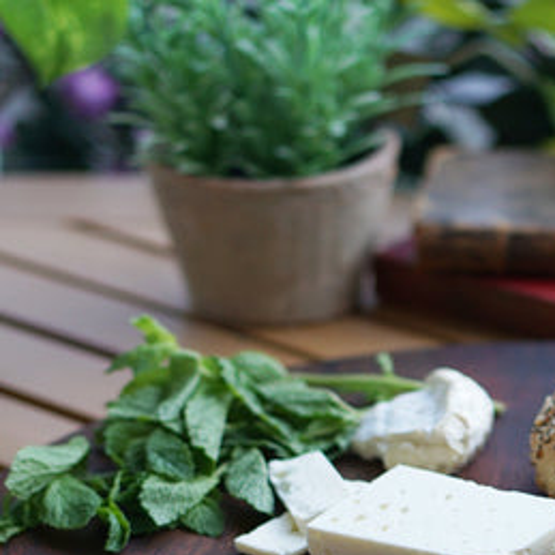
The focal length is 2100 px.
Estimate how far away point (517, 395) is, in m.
0.772
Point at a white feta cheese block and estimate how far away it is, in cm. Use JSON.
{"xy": [444, 538], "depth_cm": 65.0}
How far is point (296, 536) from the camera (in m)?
0.681
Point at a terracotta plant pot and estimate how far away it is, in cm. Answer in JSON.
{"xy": [277, 238], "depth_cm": 84.3}
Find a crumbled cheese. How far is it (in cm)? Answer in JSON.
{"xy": [429, 425], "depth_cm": 71.8}
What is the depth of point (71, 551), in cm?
68.1
